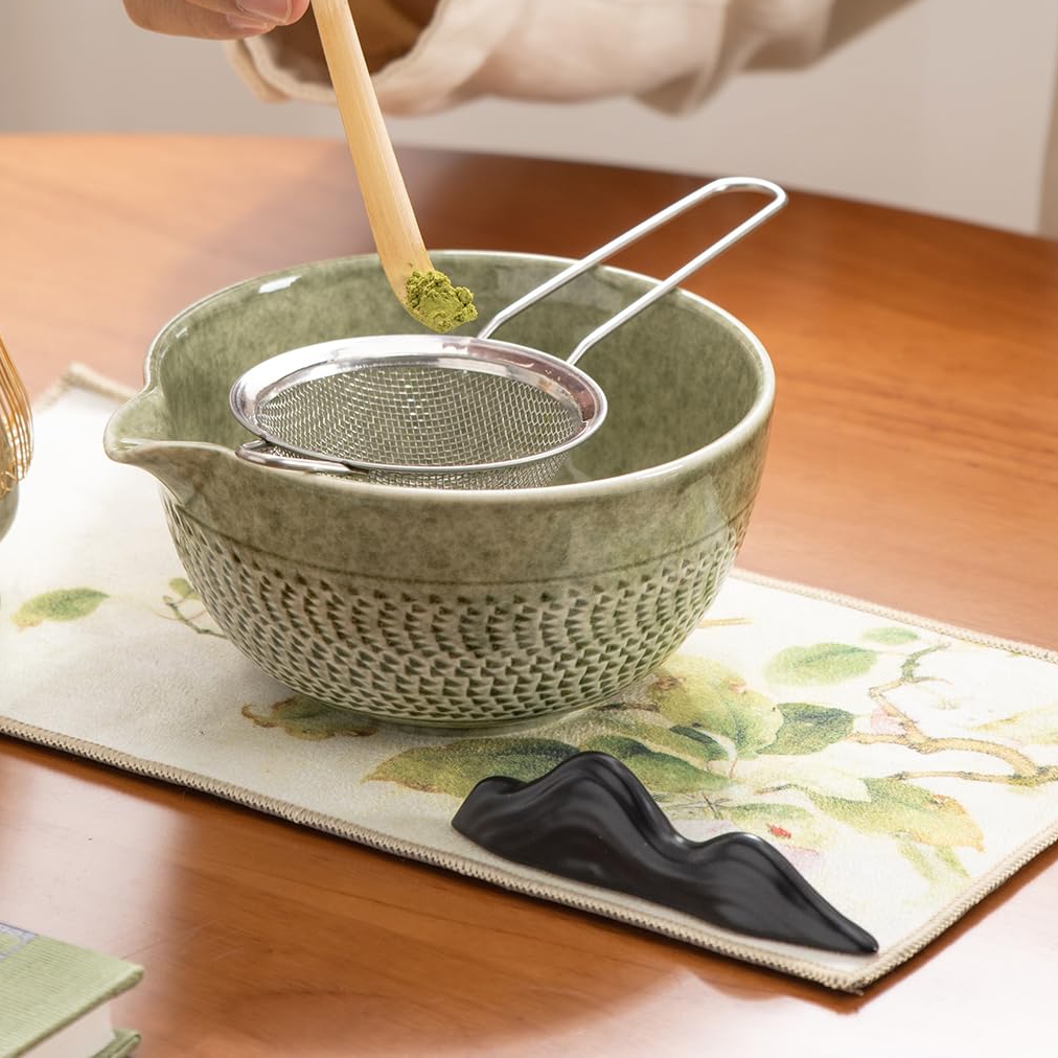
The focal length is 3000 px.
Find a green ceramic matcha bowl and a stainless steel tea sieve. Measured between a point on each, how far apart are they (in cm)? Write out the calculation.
Green ceramic matcha bowl: at (445, 549), depth ≈ 57.3 cm
Stainless steel tea sieve: at (453, 389), depth ≈ 67.4 cm
Offset in the image plane ≈ 2.7 cm
Depth offset = 67.4 - 57.3 = 10.1 cm
Straight-line distance = sqrt(offset in the image plane^2 + depth offset^2) = sqrt(2.7^2 + 10.1^2) = 10.5 cm
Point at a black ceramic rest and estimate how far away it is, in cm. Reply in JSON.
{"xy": [649, 854], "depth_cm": 56.9}
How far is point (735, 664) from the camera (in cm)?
64.9
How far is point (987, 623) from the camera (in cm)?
67.3
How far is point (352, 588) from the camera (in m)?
0.579
